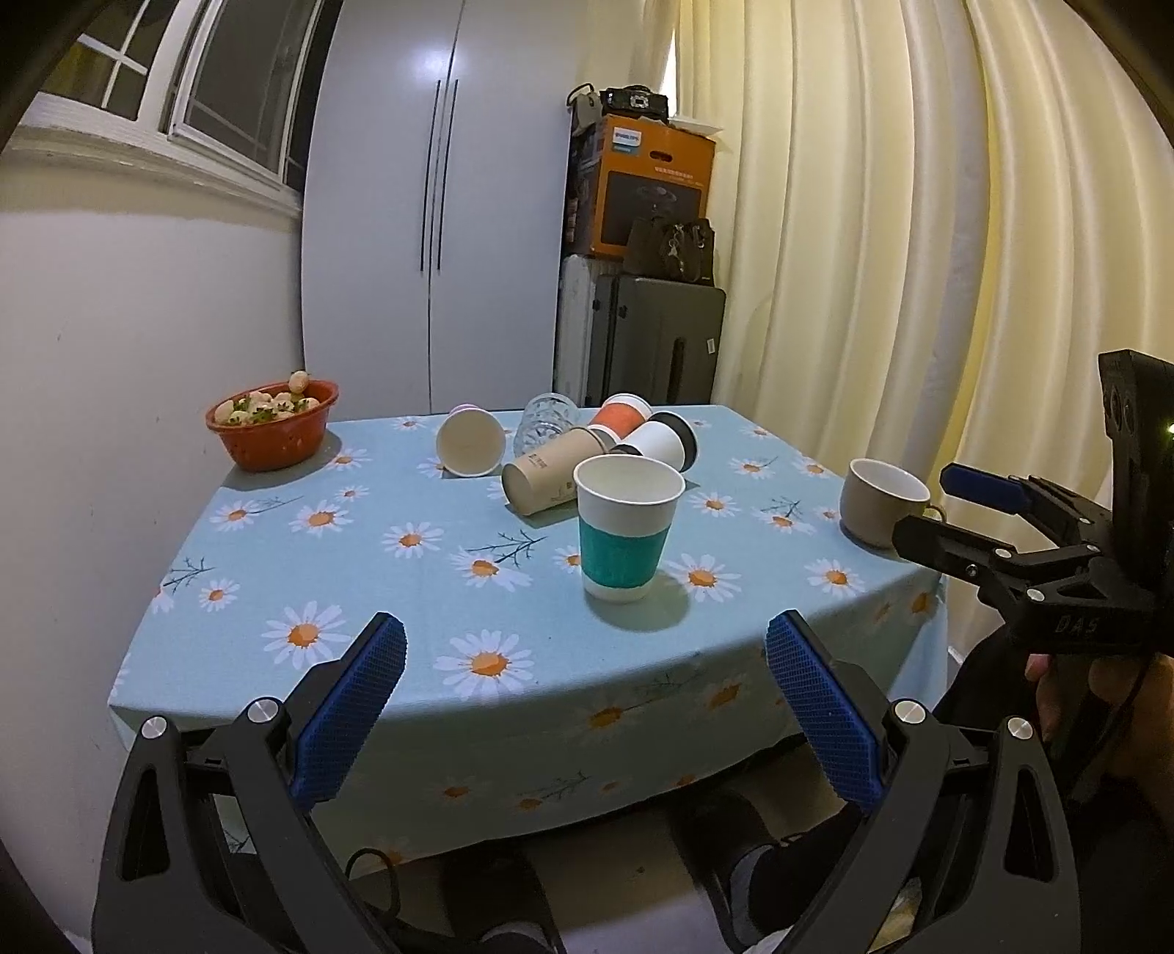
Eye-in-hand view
From the lens, the red bowl is about 40.8 centimetres away.
Ranking the brown cup located at (544, 481) and the pink cup located at (472, 442) by depth, the farther comes out as the pink cup.
Between the orange cup located at (624, 413) and the beige mug, the more distant from the lens is the orange cup.
Looking at the daisy tablecloth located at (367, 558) and the black-banded white cup located at (657, 445), what sits nearer the lens is the daisy tablecloth.
